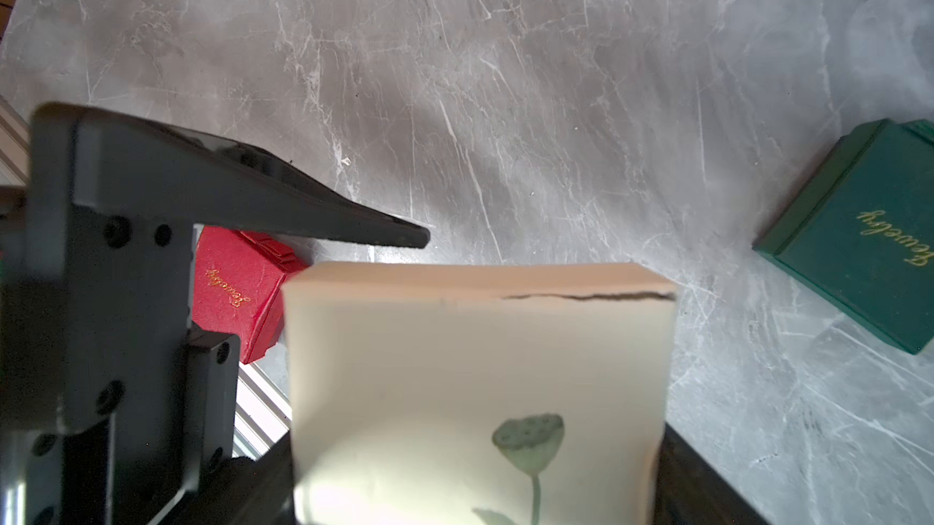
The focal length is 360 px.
### What distance lies between the dark green box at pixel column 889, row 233 and the tips of the gripper (inches)? Reply in plain English.
Distance from the fingertips to the dark green box: 9.5 inches.

